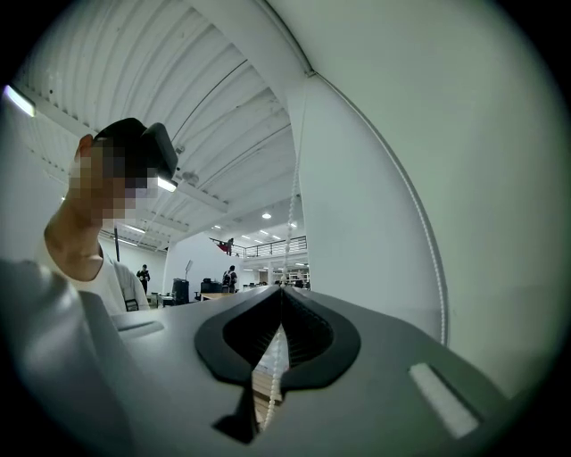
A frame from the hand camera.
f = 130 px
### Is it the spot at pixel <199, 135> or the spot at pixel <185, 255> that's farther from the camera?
the spot at pixel <185, 255>

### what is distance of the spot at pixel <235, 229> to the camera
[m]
4.342 m

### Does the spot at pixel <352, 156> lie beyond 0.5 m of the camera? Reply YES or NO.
NO

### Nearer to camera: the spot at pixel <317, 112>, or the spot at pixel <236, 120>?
the spot at pixel <317, 112>

